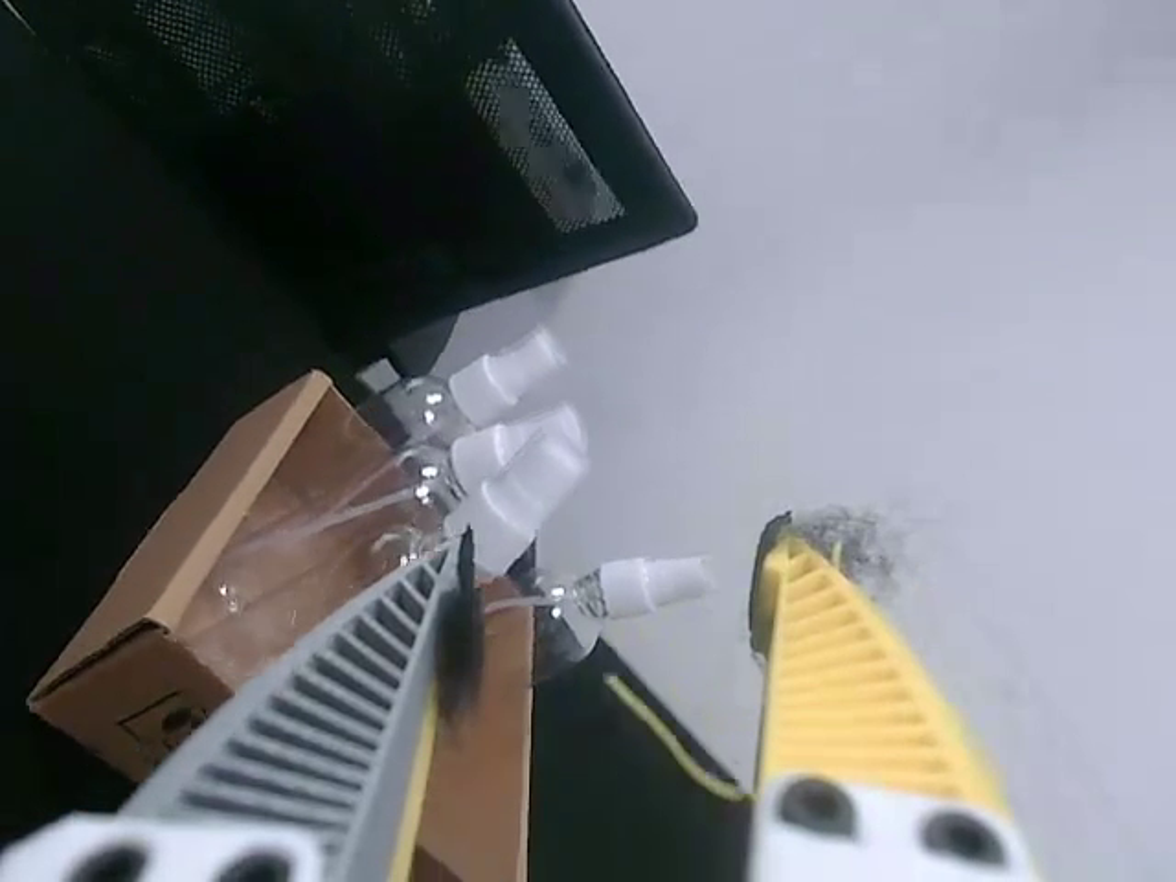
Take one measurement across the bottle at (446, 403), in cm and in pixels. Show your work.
True span: about 7.6 cm
Endpoints: (379, 429), (565, 359)
Span in pixels = sqrt((565 - 379)^2 + (429 - 359)^2) = 199 px
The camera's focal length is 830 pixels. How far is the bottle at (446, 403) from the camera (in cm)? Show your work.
Distance = focal length * true span / span in pixels = 830 * 7.6 / 199 = 31.7 cm
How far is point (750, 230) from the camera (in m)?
1.149
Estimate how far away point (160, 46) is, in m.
0.482
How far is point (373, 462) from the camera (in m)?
0.314
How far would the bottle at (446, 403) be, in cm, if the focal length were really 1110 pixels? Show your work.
Distance = focal length * true span / span in pixels = 1110 * 7.6 / 199 = 42.4 cm
